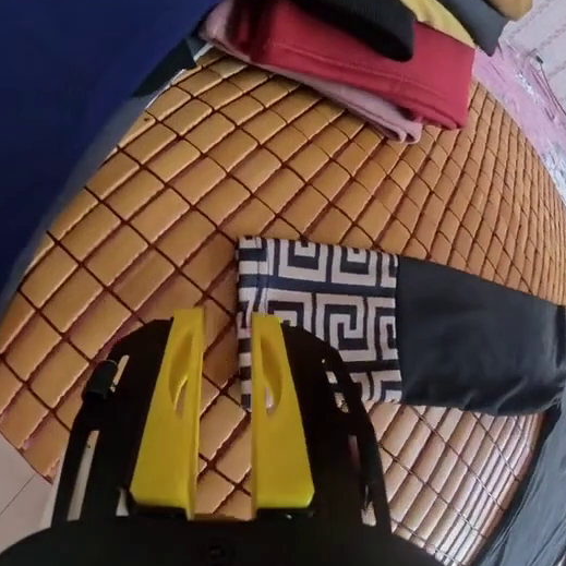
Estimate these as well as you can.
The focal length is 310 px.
[request] How far do you reckon the surface at (x=322, y=274) is from the surface at (x=155, y=147) in cm?
[reply] 18.2
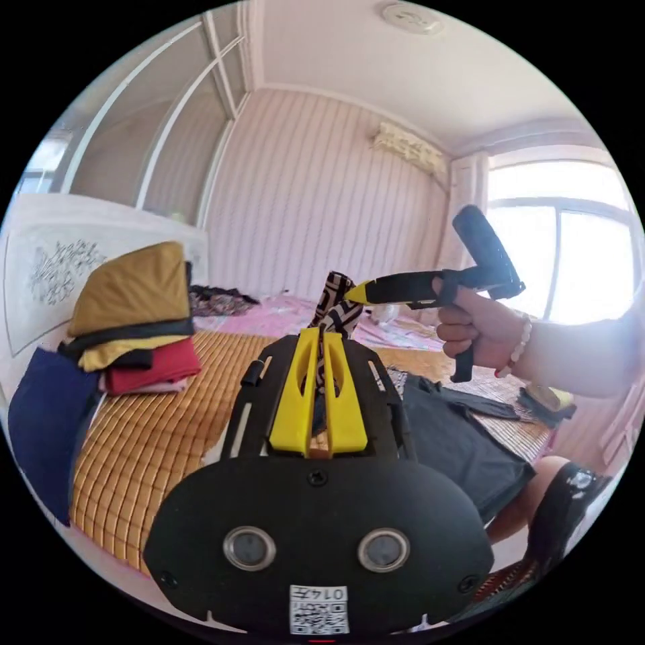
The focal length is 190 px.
[request] How far do you reckon the surface at (x=289, y=232) is from the surface at (x=294, y=301) in cm?
[reply] 79.0
